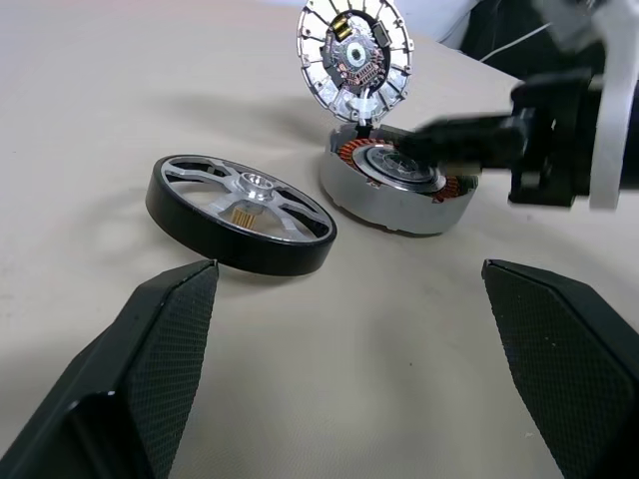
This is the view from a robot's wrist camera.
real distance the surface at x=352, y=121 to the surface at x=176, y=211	6 in
